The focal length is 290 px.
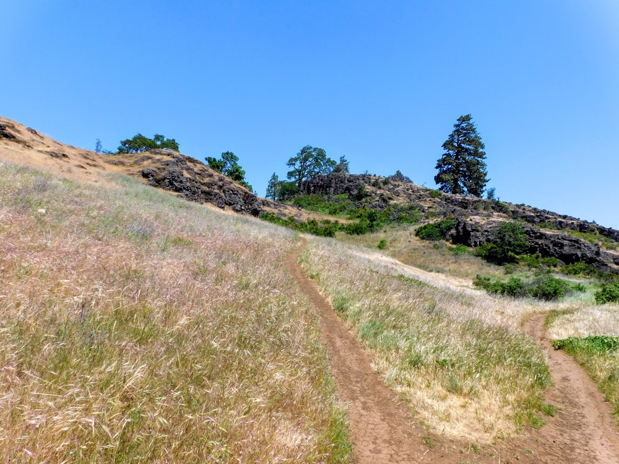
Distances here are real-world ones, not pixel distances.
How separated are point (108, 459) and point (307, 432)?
1.83 metres

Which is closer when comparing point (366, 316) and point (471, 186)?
point (366, 316)

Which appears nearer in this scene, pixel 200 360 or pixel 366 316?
pixel 200 360

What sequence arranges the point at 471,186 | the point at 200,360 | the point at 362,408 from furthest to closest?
1. the point at 471,186
2. the point at 362,408
3. the point at 200,360

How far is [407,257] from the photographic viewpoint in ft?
120

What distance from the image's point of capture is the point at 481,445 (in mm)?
3984

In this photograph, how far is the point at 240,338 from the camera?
3.93 meters

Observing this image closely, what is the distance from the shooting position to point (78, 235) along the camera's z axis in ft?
18.0

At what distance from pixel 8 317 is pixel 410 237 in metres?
44.1

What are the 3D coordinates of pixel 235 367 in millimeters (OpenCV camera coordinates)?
(-833, 1530, 3281)

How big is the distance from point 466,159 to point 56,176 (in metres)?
76.6

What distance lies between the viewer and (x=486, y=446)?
3957 mm

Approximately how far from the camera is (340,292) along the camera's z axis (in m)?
8.91

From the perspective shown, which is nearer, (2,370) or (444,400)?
(2,370)

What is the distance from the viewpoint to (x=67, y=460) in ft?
5.74

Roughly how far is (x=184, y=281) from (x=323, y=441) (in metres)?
3.10

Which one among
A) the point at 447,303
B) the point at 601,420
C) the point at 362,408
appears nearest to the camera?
the point at 362,408

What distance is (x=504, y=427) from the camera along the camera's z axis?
441cm

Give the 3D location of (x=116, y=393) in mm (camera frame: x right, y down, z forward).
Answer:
(-1524, 1275, 2303)

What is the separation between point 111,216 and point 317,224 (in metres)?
42.0

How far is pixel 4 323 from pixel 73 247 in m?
2.38

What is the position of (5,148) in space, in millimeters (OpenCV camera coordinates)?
(-21539, -5938, 20625)

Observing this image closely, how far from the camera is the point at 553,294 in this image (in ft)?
66.1
